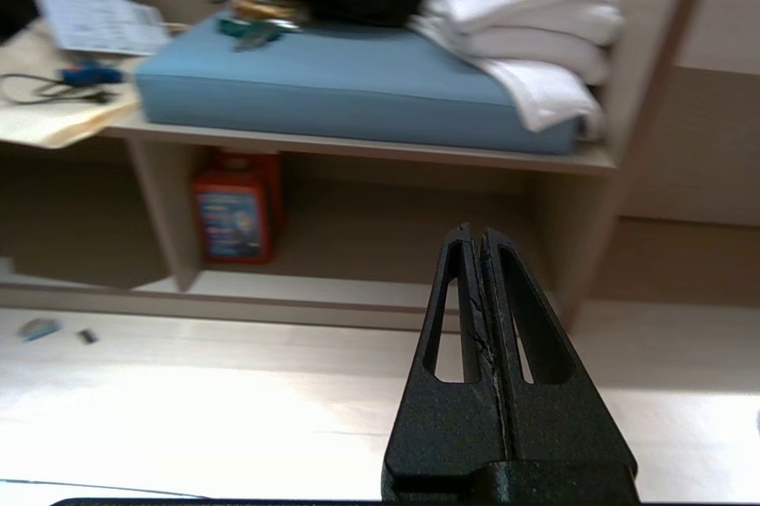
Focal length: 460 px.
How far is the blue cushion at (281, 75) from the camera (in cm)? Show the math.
True size ≈ 56.7 cm
Edge pixels: (141, 65), (506, 93)
Size in the image = √((506 - 141)² + (93 - 65)²) = 366 px
Depth = focal length · true size / size in the image = 460 · 56.7 / 366 = 71.3 cm
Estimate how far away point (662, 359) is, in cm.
100.6
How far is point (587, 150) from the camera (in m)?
0.792
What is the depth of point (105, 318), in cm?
94.0
